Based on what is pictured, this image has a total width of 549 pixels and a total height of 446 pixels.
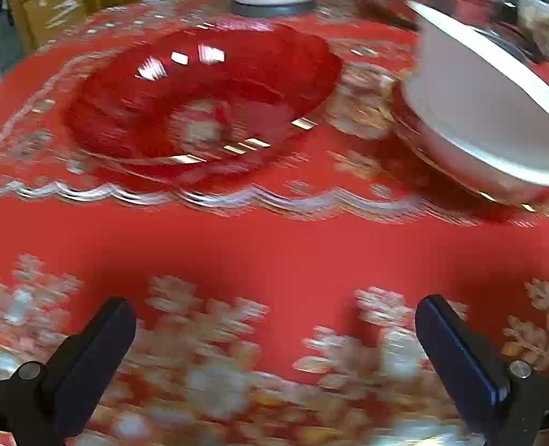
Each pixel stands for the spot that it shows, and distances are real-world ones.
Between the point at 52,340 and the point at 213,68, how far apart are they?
245mm

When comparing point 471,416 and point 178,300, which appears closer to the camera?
point 471,416

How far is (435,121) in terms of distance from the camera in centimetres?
15.7

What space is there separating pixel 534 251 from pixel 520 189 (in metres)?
0.05

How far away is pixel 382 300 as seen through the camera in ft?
0.50

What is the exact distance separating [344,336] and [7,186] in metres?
0.28

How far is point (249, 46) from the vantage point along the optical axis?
25.9 cm

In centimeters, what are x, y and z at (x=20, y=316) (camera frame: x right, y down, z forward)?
(-14.5, 5.6, 14.4)

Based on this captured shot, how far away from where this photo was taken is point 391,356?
5.31 inches

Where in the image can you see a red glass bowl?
(199, 102)

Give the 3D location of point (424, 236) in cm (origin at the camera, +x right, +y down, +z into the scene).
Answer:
(8.4, 0.8, 17.4)

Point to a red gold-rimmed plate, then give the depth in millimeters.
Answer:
[529,201], 154 millimeters

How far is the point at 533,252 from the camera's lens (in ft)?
0.53

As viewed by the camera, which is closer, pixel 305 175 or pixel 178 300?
pixel 178 300

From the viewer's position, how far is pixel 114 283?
0.16 metres

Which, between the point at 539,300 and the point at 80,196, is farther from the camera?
the point at 80,196

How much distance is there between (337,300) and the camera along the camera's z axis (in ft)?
0.51

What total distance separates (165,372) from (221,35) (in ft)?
0.86

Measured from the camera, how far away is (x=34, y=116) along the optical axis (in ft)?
0.92
